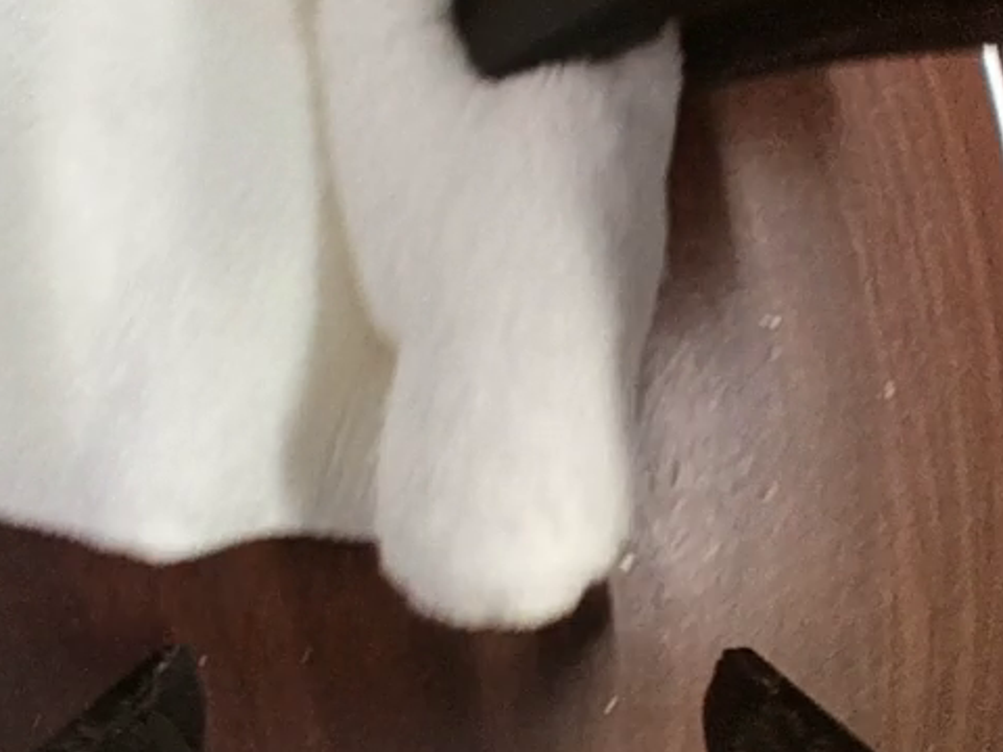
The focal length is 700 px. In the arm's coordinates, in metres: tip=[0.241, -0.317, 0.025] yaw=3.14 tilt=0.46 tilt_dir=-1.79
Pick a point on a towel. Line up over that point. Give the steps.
Towel: pixel (182, 262)
Where the gripper would land: (444, 646)
Error right in the image ≈ -0.042 m
Error up in the image ≈ 0.063 m
Image right, in the arm's axes = (cos(yaw), sin(yaw)) = (cos(3.14), sin(3.14)) = (-1.000, 0.002)
Image up, in the arm's axes = (-sin(yaw), cos(yaw)) = (-0.002, -1.000)
Move = error right · image right + error up · image up = -0.042 · (-1.000, 0.002) + 0.063 · (-0.002, -1.000) = (0.042, -0.063) m
Target = tip + move = (0.241, -0.317) + (0.042, -0.063) = (0.283, -0.380) m
Distance to move = √(0.042² + (-0.063)²) = 0.076 m
Lined up before moving (within 0.02 m)? 0.076 ≥ 0.02, so no
